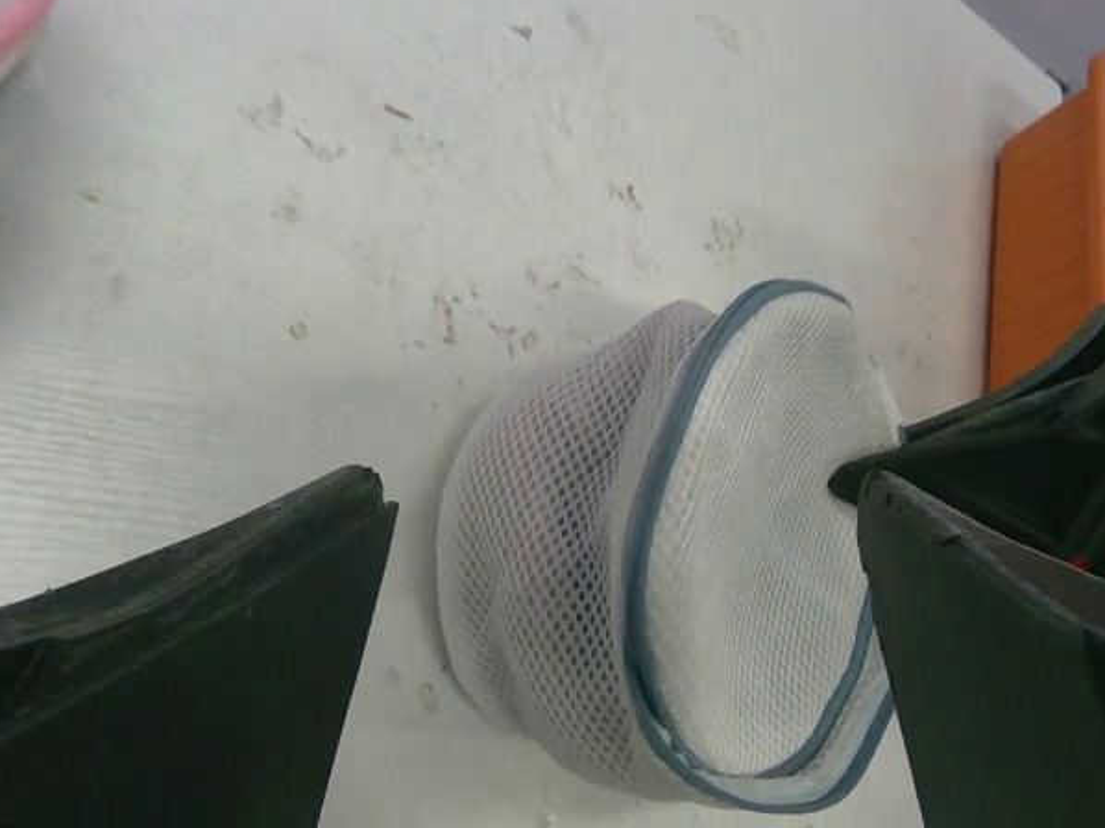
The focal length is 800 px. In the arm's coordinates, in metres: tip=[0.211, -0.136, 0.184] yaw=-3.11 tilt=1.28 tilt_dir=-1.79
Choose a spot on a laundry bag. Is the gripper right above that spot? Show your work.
Laundry bag: at (653, 586)
Where the gripper would land: (313, 558)
Error right in the image ≈ 0.046 m
Error up in the image ≈ -0.014 m
Image right, in the arm's axes = (cos(yaw), sin(yaw)) = (cos(-3.11), sin(-3.11)) = (-1.000, -0.032)
Image up, in the arm's axes = (-sin(yaw), cos(yaw)) = (0.032, -1.000)
Move = error right * image right + error up * image up = 0.046 * (-1.000, -0.032) + (-0.014) * (0.032, -1.000) = (-0.046, 0.013) m
Goal = tip + move = (0.211, -0.136) + (-0.046, 0.013) = (0.165, -0.123) m
Length of the move = sqrt((-0.046)^2 + 0.013^2) = 0.048 m
Lined up (within 0.02 m)? 0.048 >= 0.02, so no
